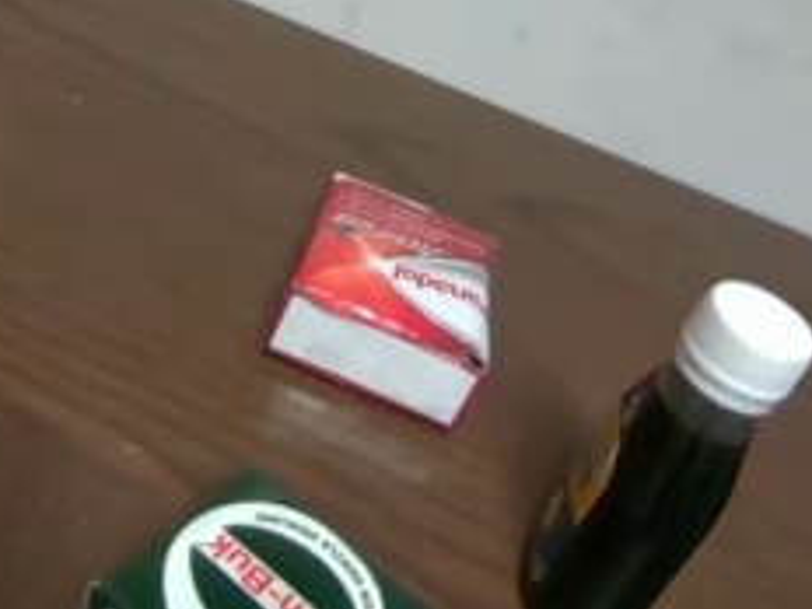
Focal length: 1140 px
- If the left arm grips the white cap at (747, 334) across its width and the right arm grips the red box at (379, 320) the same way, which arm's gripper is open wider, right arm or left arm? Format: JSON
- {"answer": "right arm"}
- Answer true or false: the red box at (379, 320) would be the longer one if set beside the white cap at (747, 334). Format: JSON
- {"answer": "true"}
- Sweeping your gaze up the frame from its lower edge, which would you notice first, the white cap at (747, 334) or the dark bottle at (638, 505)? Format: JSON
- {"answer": "the dark bottle"}
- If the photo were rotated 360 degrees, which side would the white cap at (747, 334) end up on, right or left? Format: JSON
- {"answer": "right"}
